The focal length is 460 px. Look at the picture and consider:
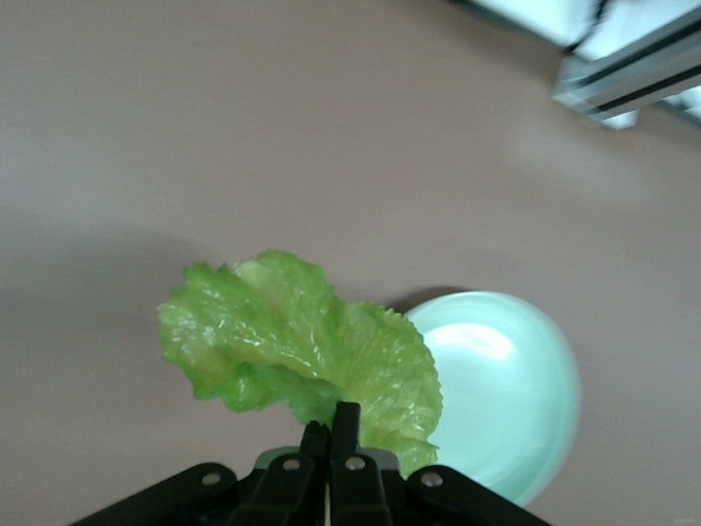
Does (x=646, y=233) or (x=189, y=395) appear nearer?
(x=189, y=395)

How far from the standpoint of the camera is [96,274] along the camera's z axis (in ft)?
1.095

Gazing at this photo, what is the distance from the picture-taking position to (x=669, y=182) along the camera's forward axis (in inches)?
17.40

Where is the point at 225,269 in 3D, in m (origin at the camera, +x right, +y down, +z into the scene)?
(-0.046, 0.003, 0.172)

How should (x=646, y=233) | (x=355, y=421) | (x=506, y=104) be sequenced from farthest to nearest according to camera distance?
(x=646, y=233) → (x=506, y=104) → (x=355, y=421)

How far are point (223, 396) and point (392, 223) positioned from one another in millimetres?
247

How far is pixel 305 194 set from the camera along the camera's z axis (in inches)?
14.38

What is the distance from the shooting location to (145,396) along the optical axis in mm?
342

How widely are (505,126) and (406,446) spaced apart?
0.325 meters

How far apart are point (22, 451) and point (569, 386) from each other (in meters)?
0.429

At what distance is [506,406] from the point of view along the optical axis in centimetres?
39.9

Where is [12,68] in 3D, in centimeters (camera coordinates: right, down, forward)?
(-22.9, -13.2, 32.0)

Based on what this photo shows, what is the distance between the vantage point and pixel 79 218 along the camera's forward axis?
1.084ft

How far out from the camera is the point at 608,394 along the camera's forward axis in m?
0.431

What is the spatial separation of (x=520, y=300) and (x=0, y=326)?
40.2 centimetres

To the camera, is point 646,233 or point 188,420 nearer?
point 188,420

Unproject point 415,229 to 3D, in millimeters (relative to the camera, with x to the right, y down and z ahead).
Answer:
(55, -28, 386)

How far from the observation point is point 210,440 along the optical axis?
0.353 metres

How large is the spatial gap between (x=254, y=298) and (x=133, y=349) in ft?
0.712

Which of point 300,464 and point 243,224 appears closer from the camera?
point 300,464

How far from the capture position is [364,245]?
0.377 meters

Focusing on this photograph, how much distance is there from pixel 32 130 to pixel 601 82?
0.429 metres

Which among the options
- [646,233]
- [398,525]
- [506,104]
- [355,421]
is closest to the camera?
[398,525]
